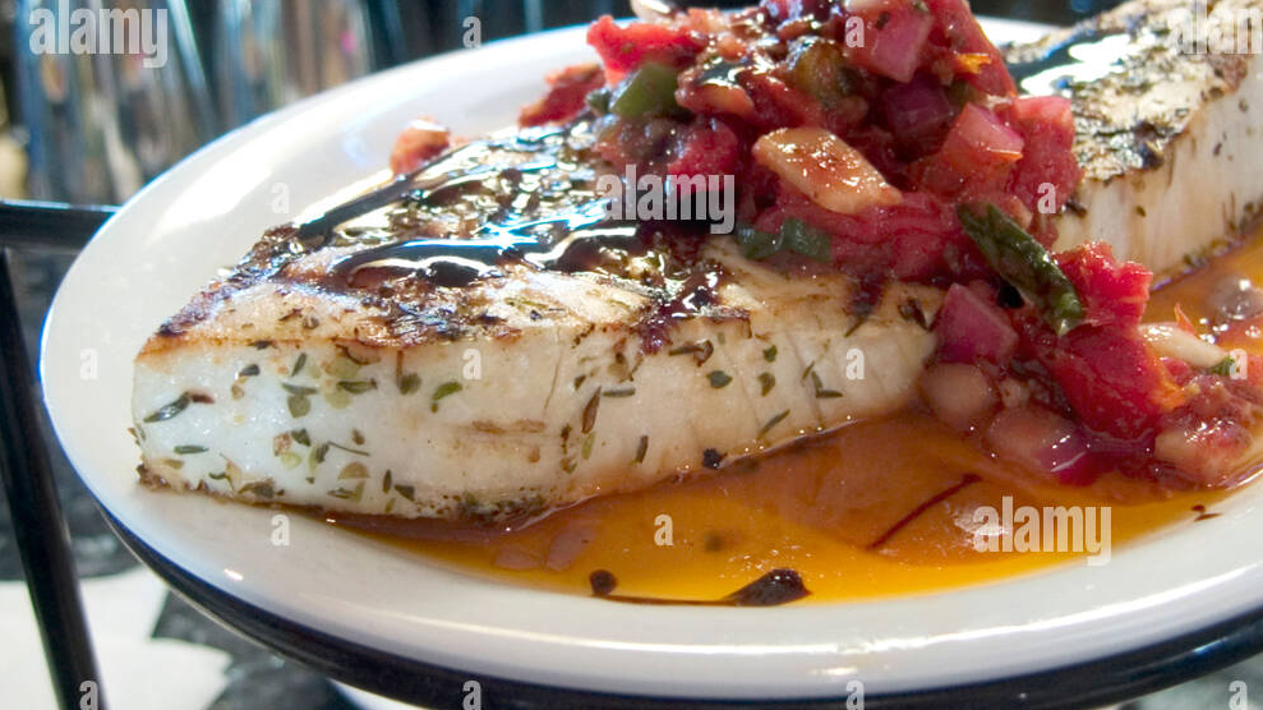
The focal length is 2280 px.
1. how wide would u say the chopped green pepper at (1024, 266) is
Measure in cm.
approx. 0.8 centimeters
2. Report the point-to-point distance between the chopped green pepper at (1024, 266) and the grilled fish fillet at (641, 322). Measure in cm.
approx. 6.3 centimeters
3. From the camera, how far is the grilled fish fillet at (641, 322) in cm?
approx. 35.6 centimeters
